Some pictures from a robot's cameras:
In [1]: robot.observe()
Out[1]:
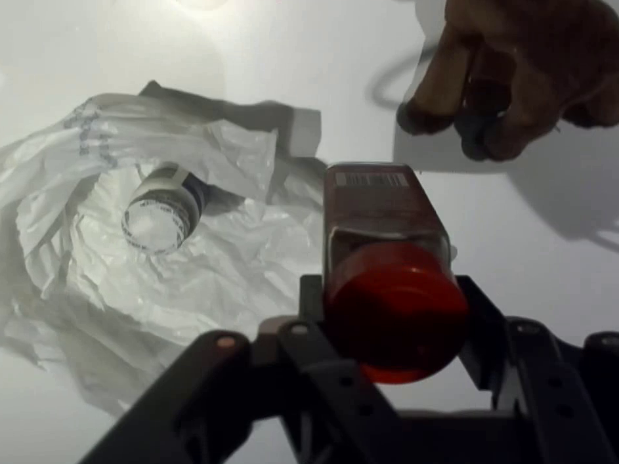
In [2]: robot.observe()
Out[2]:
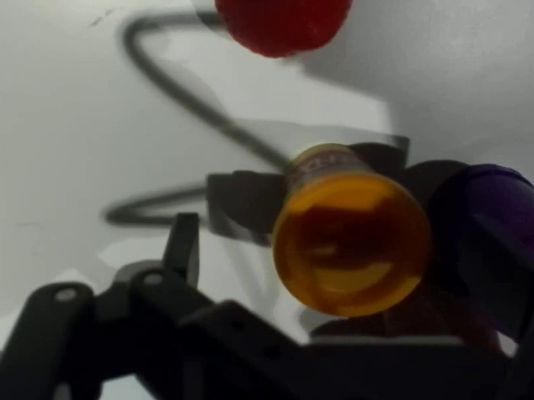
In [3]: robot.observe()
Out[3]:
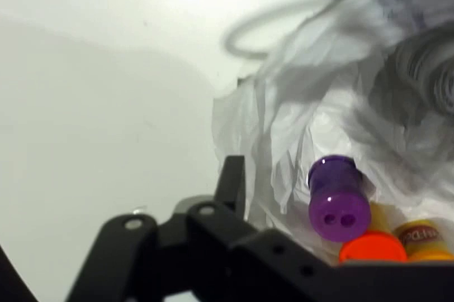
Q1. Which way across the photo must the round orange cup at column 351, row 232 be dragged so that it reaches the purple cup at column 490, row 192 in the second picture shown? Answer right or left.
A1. right

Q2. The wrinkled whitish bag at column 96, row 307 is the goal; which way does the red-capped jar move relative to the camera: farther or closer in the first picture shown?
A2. farther

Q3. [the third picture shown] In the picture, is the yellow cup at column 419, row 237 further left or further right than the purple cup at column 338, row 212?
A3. right

